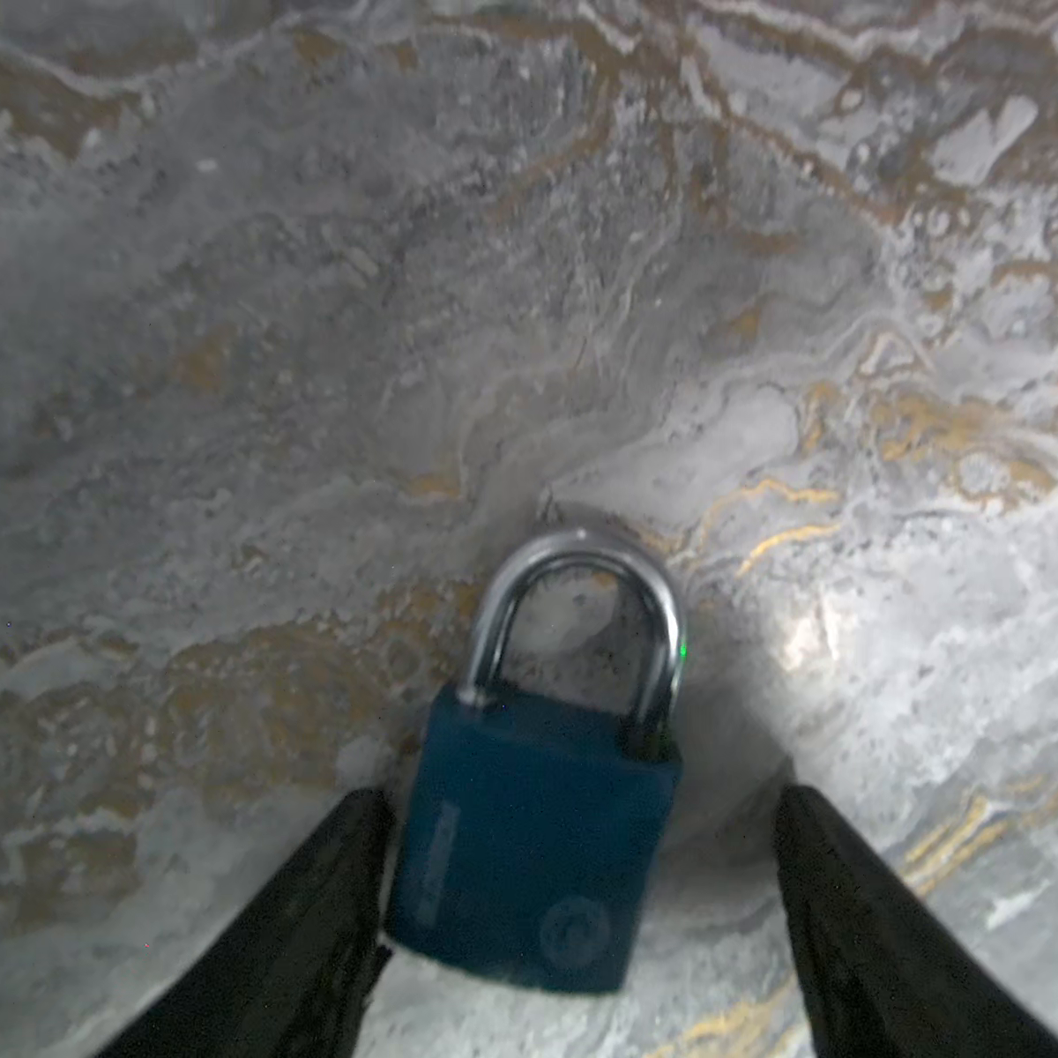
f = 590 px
The physical width of the dark blue padlock at (544, 787) comes out to 36 mm.
Looking through the camera, the silver shackle at (562, 548) is about 91 mm away.
The silver shackle at (562, 548) lies at a distance from the dark blue padlock at (544, 787) of about 32 mm.
